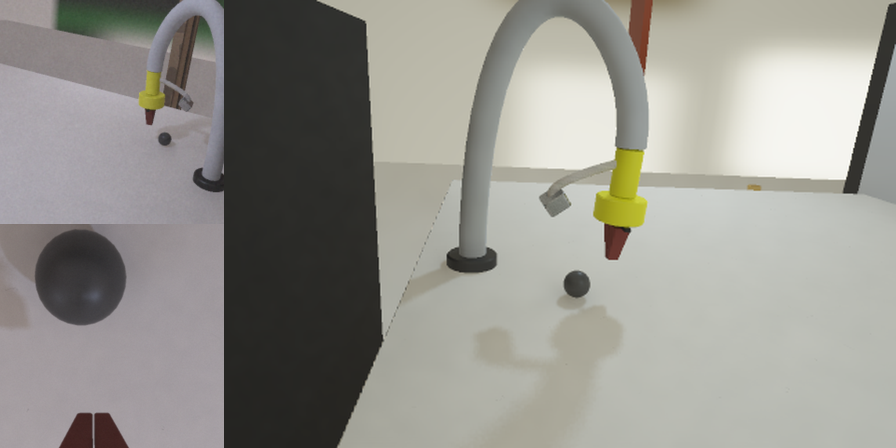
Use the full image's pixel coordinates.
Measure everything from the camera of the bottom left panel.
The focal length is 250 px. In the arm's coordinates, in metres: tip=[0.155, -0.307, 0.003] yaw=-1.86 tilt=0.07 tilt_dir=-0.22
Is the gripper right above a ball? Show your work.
Ball: at (80, 277)
Where the gripper would land: (93, 354)
Gap right in the picture: about -0.005 m
Gap up in the picture: about 0.062 m
Picture right, in the arm's axes = (cos(yaw), sin(yaw)) = (cos(-1.86), sin(-1.86)) = (-0.285, -0.958)
Picture up, in the arm's axes = (-sin(yaw), cos(yaw)) = (0.958, -0.285)
Move = gap right * picture right + gap up * picture up = -0.005 * (-0.285, -0.958) + 0.062 * (0.958, -0.285) = (0.061, -0.013) m
Goal = tip + move = (0.155, -0.307) + (0.061, -0.013) = (0.216, -0.320) m
Distance to move = sqrt(0.061^2 + (-0.013)^2) = 0.062 m
Lined up (within 0.02 m)? 0.062 >= 0.02, so no
